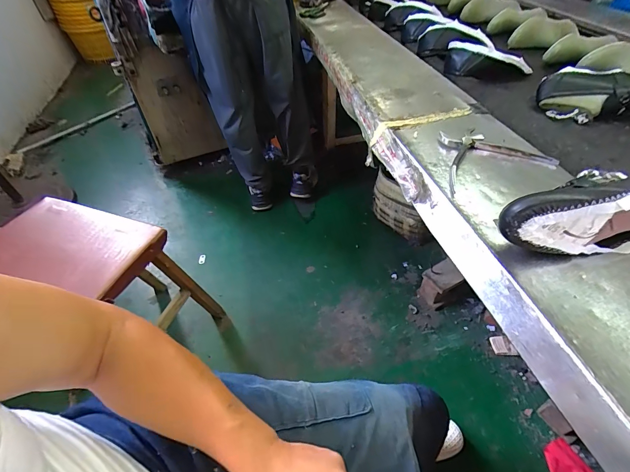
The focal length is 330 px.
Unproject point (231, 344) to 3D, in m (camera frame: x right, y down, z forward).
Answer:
(-0.291, 0.379, 1.151)

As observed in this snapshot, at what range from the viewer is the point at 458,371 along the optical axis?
1.014m

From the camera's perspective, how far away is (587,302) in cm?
37.8

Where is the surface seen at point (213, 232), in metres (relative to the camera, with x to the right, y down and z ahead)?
(-0.449, -0.014, 1.461)

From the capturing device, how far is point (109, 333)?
32.1 cm

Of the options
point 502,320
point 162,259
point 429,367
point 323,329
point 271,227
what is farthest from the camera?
point 271,227

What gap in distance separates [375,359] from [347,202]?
30.67 inches

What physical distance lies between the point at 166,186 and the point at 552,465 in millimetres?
1873

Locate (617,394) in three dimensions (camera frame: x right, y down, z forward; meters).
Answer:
(0.282, 0.148, 0.309)

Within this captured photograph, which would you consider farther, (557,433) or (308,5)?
(308,5)

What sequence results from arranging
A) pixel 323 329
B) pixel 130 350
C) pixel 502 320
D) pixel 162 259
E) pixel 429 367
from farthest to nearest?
pixel 323 329
pixel 429 367
pixel 162 259
pixel 502 320
pixel 130 350

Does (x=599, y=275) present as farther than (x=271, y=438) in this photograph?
Yes

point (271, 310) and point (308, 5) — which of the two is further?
point (308, 5)

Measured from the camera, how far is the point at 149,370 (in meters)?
0.330

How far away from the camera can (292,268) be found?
1.295 m

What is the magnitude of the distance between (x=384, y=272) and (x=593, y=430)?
3.122 feet

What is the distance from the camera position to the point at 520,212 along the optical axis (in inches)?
15.18

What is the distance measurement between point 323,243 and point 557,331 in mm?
1074

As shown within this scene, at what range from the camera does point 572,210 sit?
0.369 m

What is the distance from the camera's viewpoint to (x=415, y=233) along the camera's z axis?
136.1 cm

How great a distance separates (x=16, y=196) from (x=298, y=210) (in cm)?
141.1

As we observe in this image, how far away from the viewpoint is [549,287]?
15.52 inches

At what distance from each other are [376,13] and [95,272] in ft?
4.906
